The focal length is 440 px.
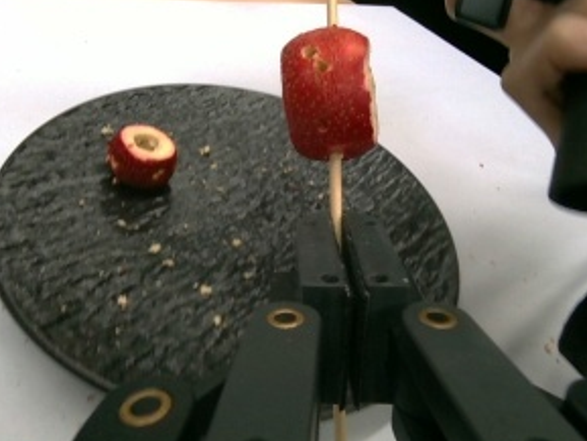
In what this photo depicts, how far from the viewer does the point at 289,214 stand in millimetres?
228

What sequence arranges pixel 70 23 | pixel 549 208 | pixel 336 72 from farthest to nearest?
pixel 70 23, pixel 549 208, pixel 336 72

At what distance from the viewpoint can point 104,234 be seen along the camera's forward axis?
7.27 inches

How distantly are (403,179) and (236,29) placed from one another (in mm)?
244

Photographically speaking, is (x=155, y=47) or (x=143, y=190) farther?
(x=155, y=47)

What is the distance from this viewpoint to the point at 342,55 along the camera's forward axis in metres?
0.090

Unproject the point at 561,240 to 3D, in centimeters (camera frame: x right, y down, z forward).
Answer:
(17.6, 1.3, 28.8)

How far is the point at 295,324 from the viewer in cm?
7.1

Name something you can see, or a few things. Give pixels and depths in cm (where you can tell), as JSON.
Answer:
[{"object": "round black textured plate", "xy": [61, 275], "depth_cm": 16.0}, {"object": "thin wooden skewer", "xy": [334, 187]}]

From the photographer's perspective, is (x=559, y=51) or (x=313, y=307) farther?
(x=559, y=51)

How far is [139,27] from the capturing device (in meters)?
0.359

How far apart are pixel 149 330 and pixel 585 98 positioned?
0.519ft

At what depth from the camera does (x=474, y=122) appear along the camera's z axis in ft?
1.270

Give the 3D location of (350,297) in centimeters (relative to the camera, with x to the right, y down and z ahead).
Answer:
(1.0, 1.4, 8.1)

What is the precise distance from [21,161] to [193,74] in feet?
0.546

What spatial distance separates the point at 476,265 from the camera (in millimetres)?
250

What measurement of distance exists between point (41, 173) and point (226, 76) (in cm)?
18.0

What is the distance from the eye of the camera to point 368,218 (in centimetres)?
10.1
